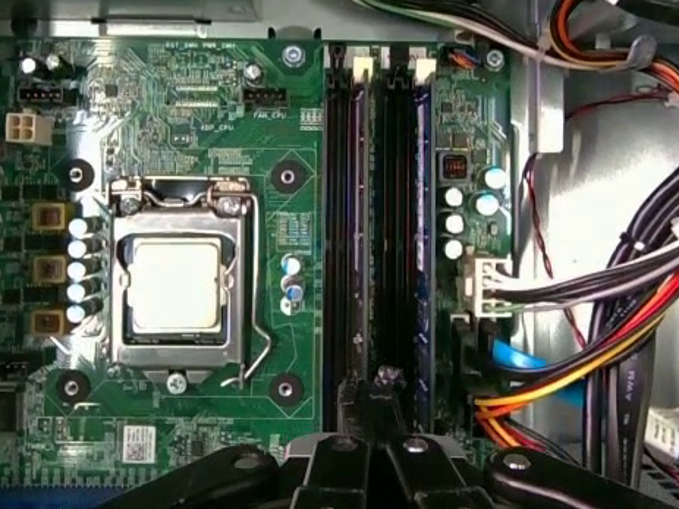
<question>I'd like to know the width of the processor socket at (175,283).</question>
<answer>~3.1 cm</answer>
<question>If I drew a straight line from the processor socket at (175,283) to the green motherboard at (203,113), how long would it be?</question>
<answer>~6.0 cm</answer>
